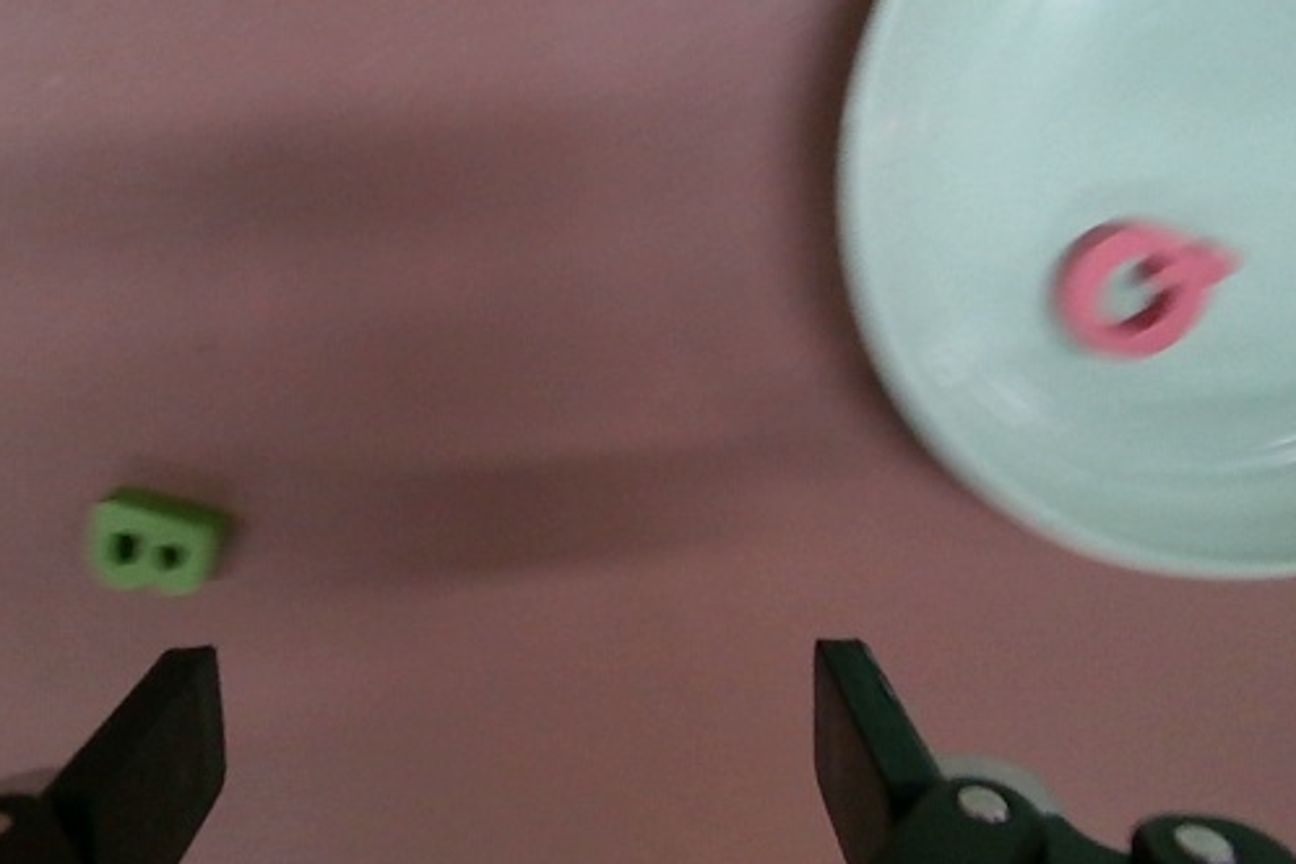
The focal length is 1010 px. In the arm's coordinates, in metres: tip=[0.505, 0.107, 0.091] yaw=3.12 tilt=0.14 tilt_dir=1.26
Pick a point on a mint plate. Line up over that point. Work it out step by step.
Mint plate: pixel (1206, 1)
Going straight down, the gripper lands at: (552, 434)
Offset right in the image ≈ 0.149 m
Offset up in the image ≈ 0.105 m
Image right, in the arm's axes = (cos(yaw), sin(yaw)) = (cos(3.12), sin(3.12)) = (-1.000, 0.022)
Image up, in the arm's axes = (-sin(yaw), cos(yaw)) = (-0.022, -1.000)
Move = offset right × image right + offset up × image up = 0.149 × (-1.000, 0.022) + 0.105 × (-0.022, -1.000) = (-0.151, -0.102) m
Goal = tip + move = (0.505, 0.107) + (-0.151, -0.102) = (0.354, 0.005) m
Distance to move = √((-0.151)² + (-0.102)²) = 0.182 m
Lined up already (within 0.02 m)? 0.182 ≥ 0.02, so no
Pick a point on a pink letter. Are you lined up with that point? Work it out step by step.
Pink letter: pixel (1138, 292)
Going straight down, the gripper lands at: (552, 434)
Offset right in the image ≈ 0.141 m
Offset up in the image ≈ 0.038 m
Image right, in the arm's axes = (cos(yaw), sin(yaw)) = (cos(3.12), sin(3.12)) = (-1.000, 0.022)
Image up, in the arm's axes = (-sin(yaw), cos(yaw)) = (-0.022, -1.000)
Move = offset right × image right + offset up × image up = 0.141 × (-1.000, 0.022) + 0.038 × (-0.022, -1.000) = (-0.142, -0.035) m
Goal = tip + move = (0.505, 0.107) + (-0.142, -0.035) = (0.363, 0.072) m
Distance to move = √((-0.142)² + (-0.035)²) = 0.146 m
Lined up (within 0.02 m)? 0.146 ≥ 0.02, so no
